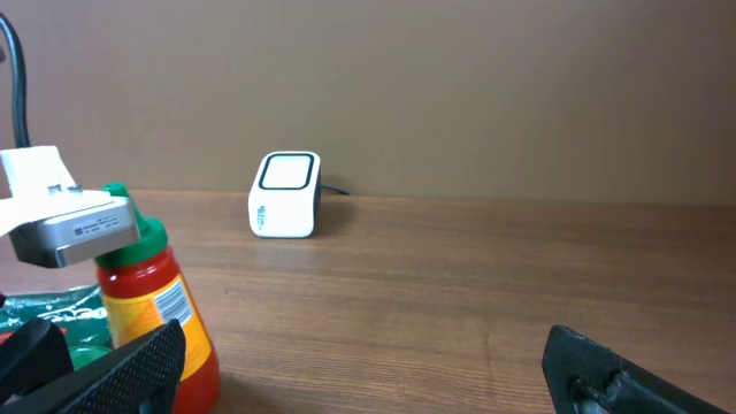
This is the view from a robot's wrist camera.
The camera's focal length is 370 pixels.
The lateral move that lines the hand up with the round green lid near [146, 247] is 13 centimeters to the left.
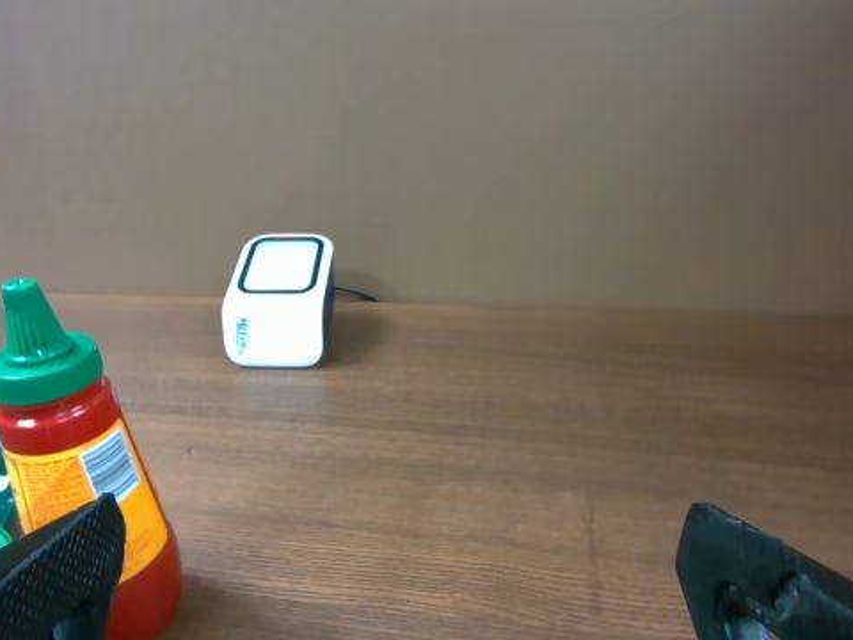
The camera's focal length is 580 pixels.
The lateral move that lines the hand up with the round green lid near [45, 365] is 14 centimeters to the left.
